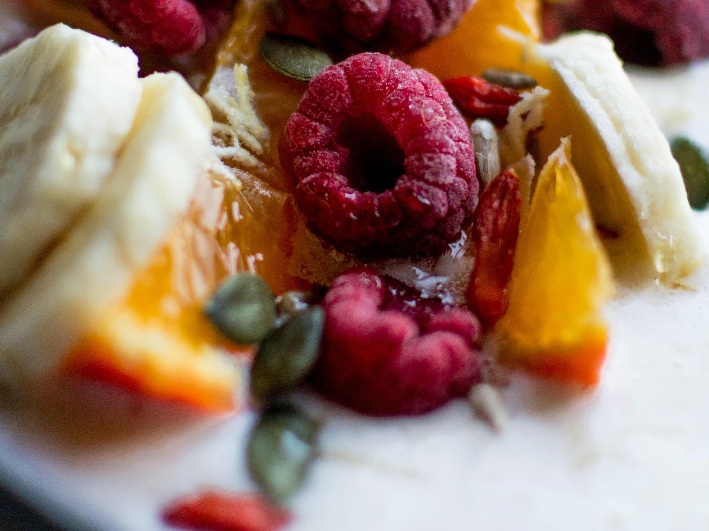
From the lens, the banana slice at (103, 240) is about 12.2 cm away.
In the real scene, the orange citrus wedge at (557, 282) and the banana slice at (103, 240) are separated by 4.0 cm, point to point.
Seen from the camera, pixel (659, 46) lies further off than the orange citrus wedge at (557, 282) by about 3.5 cm.
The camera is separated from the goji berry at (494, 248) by 13.8 cm.
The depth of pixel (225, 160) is 14.0 cm.
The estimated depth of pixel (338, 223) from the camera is 13.2 cm.
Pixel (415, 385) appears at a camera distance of 12.7 cm.
